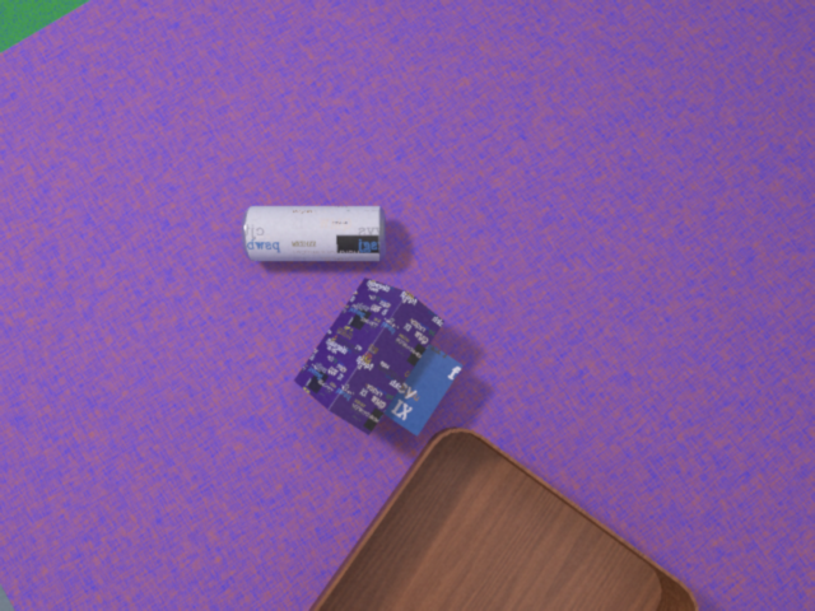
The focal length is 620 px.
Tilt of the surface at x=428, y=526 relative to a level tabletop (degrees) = 0
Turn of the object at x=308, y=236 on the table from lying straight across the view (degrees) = 0
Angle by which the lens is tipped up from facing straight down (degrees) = 10
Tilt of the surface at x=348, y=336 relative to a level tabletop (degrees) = 54
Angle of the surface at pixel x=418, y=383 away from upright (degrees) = 90
